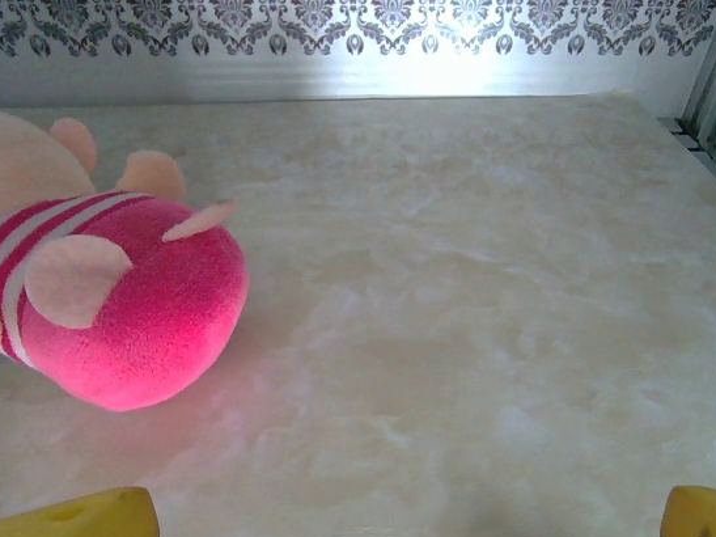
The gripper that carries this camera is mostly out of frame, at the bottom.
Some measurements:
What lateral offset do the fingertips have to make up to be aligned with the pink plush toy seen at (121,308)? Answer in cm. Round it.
left: 9
